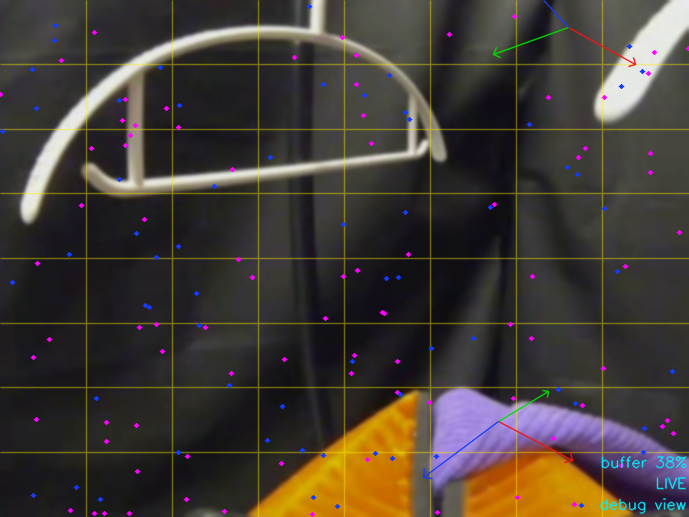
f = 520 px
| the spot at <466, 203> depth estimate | 31.7 inches |
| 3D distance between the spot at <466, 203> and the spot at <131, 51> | 22.6 inches |
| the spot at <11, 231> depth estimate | 17.0 inches |
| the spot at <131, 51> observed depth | 17.4 inches |
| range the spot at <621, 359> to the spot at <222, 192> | 27.2 inches |
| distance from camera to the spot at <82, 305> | 20.1 inches |
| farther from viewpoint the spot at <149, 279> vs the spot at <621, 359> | the spot at <621, 359> |
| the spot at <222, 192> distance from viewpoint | 22.4 inches |
